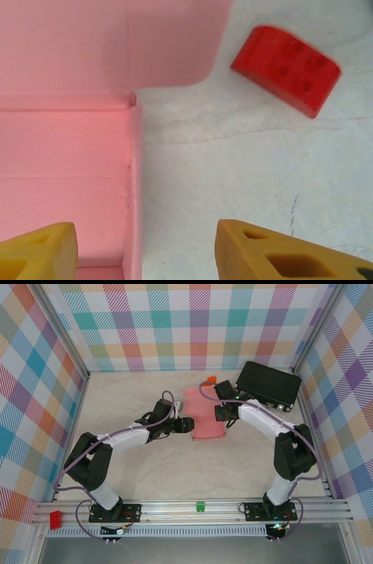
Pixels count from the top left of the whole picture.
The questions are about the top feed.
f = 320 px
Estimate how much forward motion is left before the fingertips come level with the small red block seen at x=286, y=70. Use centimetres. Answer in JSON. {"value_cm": 11.4}
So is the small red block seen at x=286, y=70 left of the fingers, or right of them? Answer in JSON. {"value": "right"}
